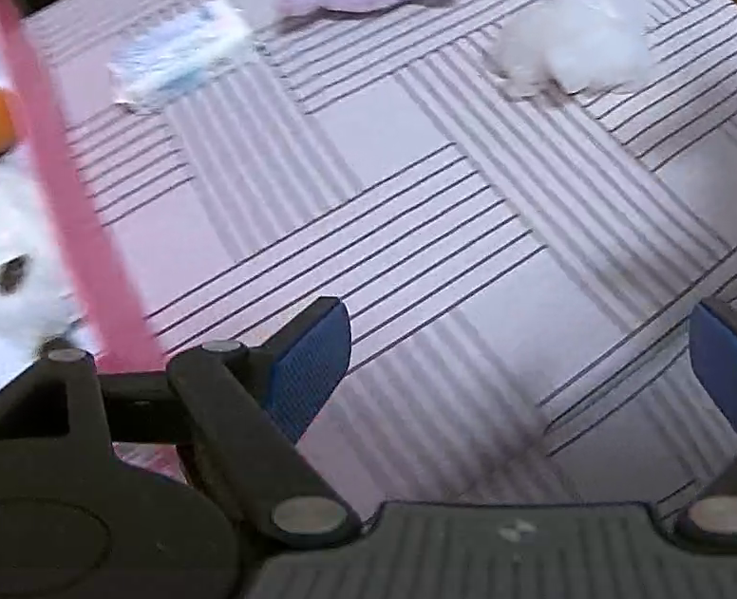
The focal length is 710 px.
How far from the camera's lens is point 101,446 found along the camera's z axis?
0.254 ft

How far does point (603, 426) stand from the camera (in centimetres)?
28.5

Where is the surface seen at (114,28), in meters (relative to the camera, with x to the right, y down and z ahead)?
(-0.169, -0.161, 0.411)

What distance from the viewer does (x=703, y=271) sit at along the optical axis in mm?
306

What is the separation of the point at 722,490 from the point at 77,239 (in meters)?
0.244

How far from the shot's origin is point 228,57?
14.82 inches

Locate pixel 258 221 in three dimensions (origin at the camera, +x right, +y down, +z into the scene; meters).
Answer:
(-0.054, -0.036, 0.344)

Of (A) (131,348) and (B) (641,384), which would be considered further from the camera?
(B) (641,384)

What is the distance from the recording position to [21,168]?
14.54 inches

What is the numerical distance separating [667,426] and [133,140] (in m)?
0.305

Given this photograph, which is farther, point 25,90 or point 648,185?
point 648,185

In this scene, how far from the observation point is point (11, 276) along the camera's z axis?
0.899 ft

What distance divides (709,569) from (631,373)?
256mm

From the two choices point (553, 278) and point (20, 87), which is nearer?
point (20, 87)

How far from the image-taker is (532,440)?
287 millimetres

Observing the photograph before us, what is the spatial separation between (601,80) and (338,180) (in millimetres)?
148

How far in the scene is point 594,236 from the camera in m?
0.321
